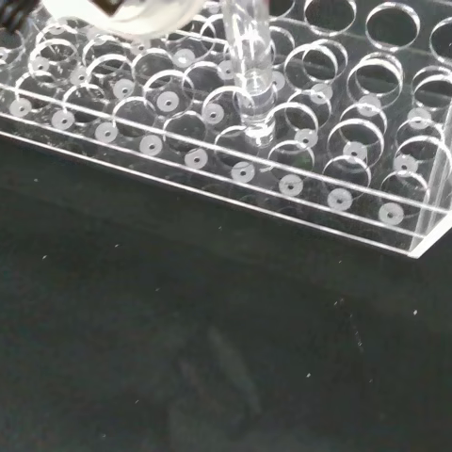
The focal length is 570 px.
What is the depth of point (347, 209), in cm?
26.6
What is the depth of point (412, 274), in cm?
25.9
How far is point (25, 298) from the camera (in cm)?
27.0
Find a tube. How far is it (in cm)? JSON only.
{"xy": [249, 66], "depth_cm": 21.9}
